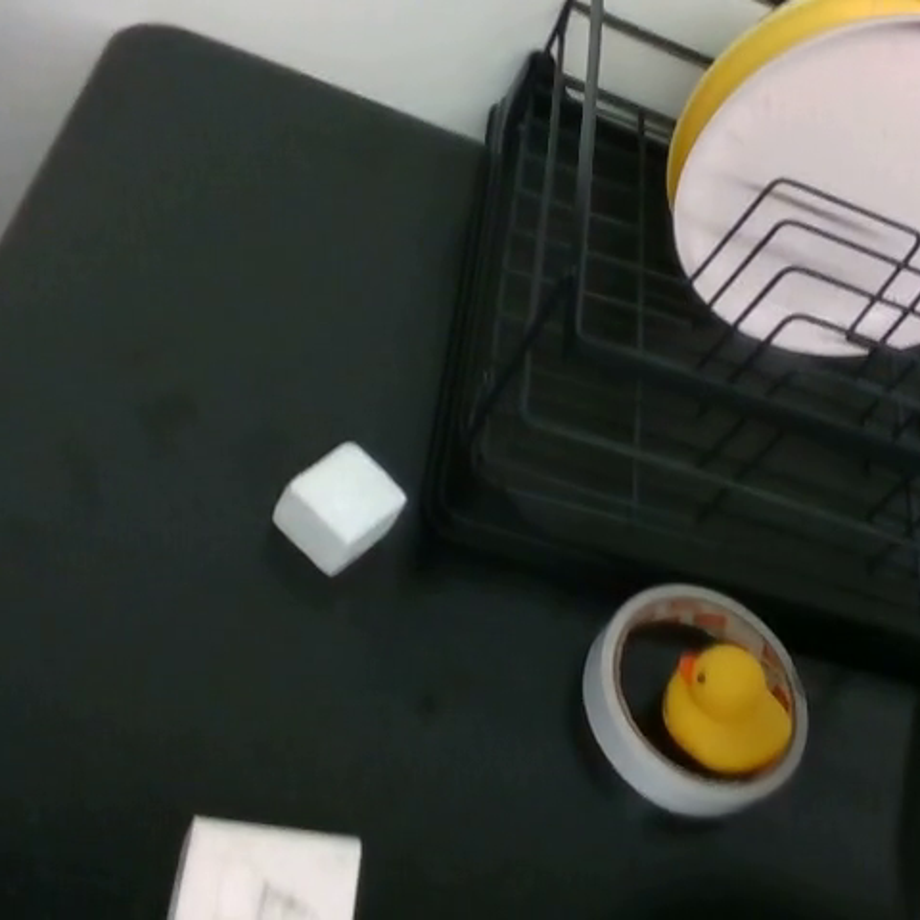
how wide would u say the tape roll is 9.5 centimeters.
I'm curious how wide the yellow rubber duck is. 4.3 centimeters.
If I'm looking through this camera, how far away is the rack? 60.9 centimeters.
